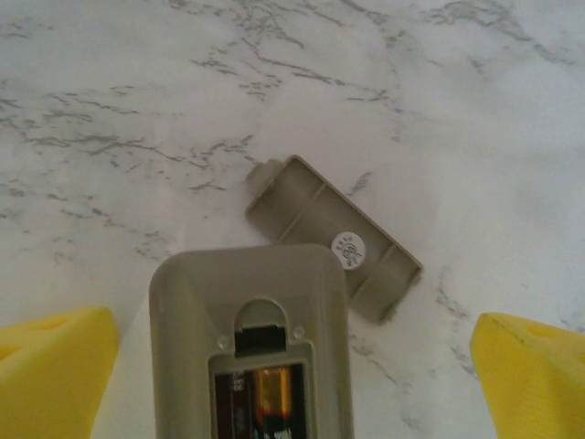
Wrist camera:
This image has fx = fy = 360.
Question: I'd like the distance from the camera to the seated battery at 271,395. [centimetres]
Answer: About 8.3 centimetres

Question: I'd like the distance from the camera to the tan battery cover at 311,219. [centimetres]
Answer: About 10.8 centimetres

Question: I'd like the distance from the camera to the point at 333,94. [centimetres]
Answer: About 11.4 centimetres

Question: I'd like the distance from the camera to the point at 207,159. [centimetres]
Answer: About 10.3 centimetres

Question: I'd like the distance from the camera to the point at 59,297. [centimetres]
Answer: About 9.2 centimetres

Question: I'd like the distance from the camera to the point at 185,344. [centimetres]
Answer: About 7.8 centimetres

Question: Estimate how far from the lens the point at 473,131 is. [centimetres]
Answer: About 12.6 centimetres

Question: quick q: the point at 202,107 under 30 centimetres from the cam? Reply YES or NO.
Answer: YES

